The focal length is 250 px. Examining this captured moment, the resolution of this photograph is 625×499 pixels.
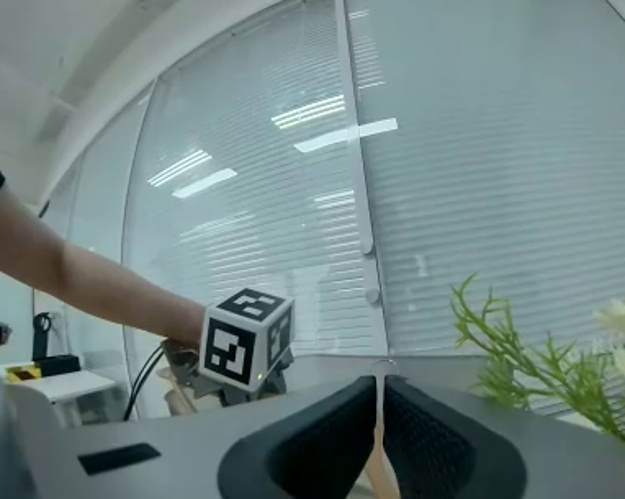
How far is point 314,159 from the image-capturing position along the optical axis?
2.118 ft

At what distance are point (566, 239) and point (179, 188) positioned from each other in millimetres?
1184

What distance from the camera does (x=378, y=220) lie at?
0.54 metres

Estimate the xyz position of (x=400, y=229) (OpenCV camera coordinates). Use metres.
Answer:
(0.189, -0.044, 0.514)

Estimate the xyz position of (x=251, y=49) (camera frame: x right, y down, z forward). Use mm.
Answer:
(-303, -822, 896)

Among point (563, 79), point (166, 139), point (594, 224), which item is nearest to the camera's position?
point (594, 224)

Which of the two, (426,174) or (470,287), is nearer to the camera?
(470,287)

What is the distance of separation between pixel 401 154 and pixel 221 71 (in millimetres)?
921

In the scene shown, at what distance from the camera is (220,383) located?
232 mm

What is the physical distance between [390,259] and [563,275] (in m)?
0.39

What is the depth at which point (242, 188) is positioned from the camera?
2.448 feet

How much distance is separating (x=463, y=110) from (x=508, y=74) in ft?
0.62

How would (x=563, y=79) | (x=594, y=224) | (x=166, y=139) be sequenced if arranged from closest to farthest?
(x=594, y=224) < (x=563, y=79) < (x=166, y=139)

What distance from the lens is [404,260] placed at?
501 millimetres

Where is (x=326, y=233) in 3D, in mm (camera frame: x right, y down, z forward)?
(32, -39, 598)

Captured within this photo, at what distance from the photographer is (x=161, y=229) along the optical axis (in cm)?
91.8

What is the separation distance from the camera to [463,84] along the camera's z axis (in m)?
0.48

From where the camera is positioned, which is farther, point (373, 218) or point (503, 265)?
point (373, 218)

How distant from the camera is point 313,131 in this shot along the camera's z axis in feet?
2.18

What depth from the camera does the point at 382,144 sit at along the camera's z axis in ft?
1.84

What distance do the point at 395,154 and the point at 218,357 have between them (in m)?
0.54

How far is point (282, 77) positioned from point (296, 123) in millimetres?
237

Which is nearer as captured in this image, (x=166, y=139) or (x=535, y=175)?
(x=535, y=175)
